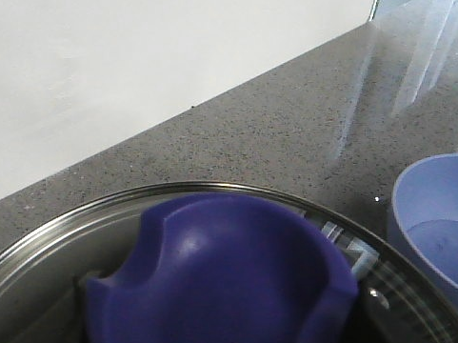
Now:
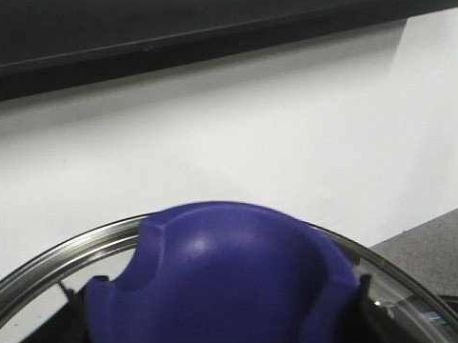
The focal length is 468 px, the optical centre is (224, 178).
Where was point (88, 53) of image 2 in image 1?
out of view
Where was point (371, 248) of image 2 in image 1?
[150, 129]
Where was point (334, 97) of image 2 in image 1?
out of view
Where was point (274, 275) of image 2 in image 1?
moved
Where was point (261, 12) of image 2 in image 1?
out of view
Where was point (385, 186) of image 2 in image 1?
[160, 42]
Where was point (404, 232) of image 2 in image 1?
[192, 107]
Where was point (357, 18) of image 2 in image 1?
out of view
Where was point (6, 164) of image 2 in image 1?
out of view
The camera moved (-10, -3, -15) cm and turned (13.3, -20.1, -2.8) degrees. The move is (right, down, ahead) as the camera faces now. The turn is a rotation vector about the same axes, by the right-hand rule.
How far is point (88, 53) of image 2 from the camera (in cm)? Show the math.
Match in image 1: out of view, so can't triangulate
Depth ≈ 28.5 cm
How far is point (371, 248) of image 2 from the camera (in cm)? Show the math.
Match in image 1: (150, 129)
Lens distortion: small
Without the rotation = (150, 129) rotated by (-13.3, 20.1, 2.8) degrees = (316, 240)
Shift in x = 316 − 371 = -55 px
Pixels from centre = 316 − 224 = 92 px
Depth = (focal length × move right − pixels from centre × move ahead) ÷ shift = (468 × (-10) − 92 × (-15)) ÷ (-55) = (-4680 − (-1380)) ÷ (-55) = -3300 ÷ (-55) = 60.0 cm
